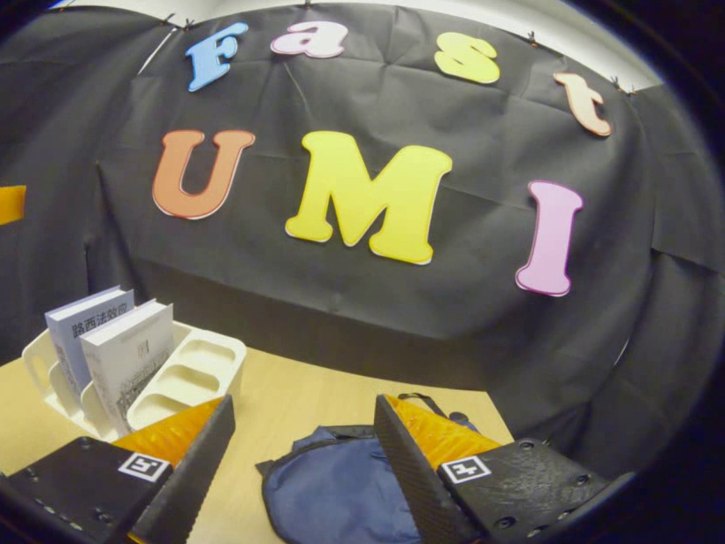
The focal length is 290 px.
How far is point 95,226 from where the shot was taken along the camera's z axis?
706mm

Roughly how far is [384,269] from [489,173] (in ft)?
1.266

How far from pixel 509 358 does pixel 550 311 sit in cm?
18.4

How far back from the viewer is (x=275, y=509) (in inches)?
9.97

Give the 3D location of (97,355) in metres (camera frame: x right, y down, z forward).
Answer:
(-0.297, 0.103, 0.214)

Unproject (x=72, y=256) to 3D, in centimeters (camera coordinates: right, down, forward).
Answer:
(-104.0, -10.5, 66.0)

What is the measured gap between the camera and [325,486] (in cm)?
30.8

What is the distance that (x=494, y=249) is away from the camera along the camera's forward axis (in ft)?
2.154

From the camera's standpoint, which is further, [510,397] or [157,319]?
[510,397]

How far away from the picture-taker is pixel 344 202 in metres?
0.688

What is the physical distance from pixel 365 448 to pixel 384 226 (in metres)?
0.532

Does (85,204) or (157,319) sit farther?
(85,204)

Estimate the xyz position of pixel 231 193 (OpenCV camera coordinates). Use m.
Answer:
(-0.345, -0.254, 0.712)

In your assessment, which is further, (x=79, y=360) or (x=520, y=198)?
(x=520, y=198)

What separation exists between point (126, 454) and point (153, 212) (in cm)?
91.4

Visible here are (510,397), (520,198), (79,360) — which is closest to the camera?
(79,360)

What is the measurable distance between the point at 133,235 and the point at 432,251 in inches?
35.10

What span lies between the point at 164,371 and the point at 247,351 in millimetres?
447

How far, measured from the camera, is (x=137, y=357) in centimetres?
28.7

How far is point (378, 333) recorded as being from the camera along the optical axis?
0.718 m

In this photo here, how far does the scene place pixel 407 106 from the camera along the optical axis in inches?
25.10

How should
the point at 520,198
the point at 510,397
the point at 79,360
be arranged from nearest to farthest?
the point at 79,360
the point at 520,198
the point at 510,397

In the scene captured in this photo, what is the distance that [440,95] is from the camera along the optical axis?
62.2 centimetres
